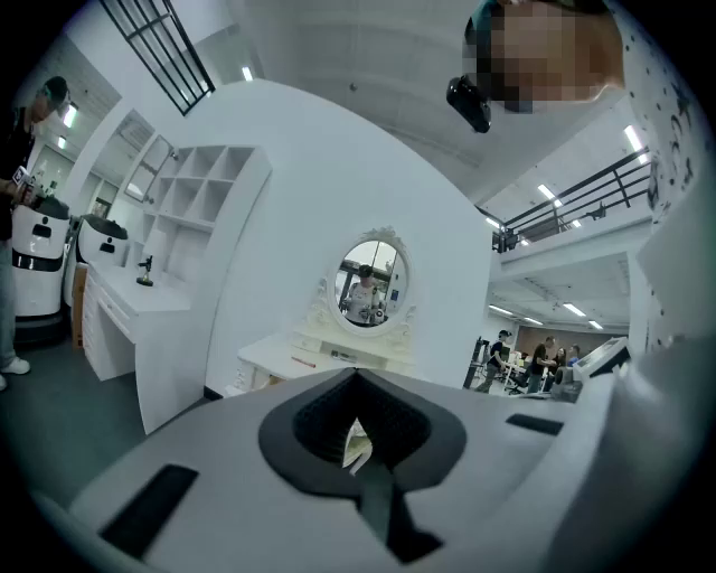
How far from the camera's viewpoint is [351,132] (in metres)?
1.155

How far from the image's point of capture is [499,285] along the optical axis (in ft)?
10.725

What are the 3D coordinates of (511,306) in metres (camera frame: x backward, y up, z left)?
(-3.755, -0.545, -4.347)

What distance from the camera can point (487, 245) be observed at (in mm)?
1152

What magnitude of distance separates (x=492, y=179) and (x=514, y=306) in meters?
3.440

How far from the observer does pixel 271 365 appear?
578 mm

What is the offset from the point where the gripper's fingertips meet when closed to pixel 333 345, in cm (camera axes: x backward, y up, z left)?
(-84.3, -28.9, 14.1)

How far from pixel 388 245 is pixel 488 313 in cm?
511.7

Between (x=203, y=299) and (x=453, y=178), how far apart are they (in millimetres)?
5385

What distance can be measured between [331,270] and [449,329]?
0.891 meters

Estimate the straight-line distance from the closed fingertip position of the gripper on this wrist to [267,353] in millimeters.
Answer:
724

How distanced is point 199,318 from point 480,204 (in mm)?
5493

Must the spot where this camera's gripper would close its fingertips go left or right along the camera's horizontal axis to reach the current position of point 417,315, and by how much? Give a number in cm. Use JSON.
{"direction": "right", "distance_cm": 39.1}

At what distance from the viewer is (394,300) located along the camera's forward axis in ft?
3.533

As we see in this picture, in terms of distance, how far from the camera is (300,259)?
1.061 m

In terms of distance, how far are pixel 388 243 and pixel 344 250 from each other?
299 mm

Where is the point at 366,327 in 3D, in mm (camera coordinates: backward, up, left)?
(-1027, -252, -59)

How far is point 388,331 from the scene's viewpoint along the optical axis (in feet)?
3.317

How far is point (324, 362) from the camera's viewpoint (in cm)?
78.0

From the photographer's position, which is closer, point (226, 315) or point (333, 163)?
point (226, 315)

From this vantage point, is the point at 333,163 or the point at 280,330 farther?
the point at 333,163

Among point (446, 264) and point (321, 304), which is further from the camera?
point (446, 264)

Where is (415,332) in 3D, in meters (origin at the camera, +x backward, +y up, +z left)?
(-1.051, -0.303, -0.384)

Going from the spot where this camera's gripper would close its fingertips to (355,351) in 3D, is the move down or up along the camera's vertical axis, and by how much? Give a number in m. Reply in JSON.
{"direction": "down", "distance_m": 0.337}

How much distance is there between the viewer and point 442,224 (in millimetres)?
1128
